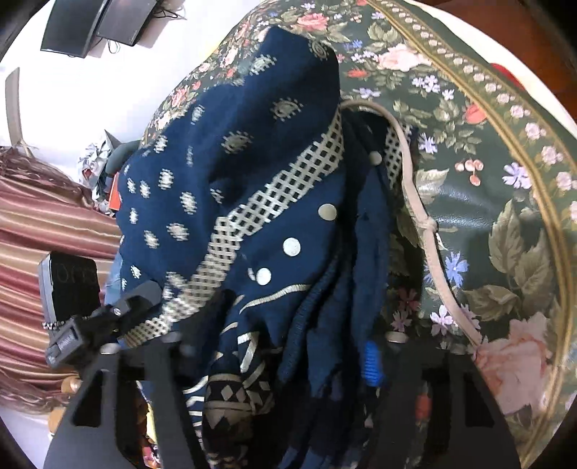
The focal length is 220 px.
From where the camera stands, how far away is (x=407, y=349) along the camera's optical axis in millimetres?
61

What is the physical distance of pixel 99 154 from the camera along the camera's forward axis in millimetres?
1199

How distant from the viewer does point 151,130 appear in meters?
0.522

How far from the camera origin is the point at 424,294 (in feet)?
0.314

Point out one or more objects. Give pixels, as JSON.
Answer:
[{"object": "floral cover", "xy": [487, 216]}, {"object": "beige cord", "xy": [422, 216]}]

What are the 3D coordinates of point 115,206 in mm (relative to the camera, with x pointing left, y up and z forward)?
(1212, 228, 1276)

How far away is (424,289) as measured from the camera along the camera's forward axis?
0.096m

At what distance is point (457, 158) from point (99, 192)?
2010 mm

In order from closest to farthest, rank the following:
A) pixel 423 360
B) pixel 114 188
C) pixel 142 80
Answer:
pixel 423 360 → pixel 142 80 → pixel 114 188

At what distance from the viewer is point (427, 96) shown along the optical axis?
119mm

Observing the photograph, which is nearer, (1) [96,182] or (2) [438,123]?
(2) [438,123]

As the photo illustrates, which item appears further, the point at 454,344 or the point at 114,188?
the point at 114,188

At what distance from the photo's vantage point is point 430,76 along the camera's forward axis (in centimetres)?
12.1

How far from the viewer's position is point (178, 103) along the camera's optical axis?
0.470m

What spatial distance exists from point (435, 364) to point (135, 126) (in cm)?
188.9

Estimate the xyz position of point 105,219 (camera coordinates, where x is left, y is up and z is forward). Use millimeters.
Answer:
(1543, 164, 1492)

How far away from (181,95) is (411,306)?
2.171 ft

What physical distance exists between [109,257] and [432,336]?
213.4 cm
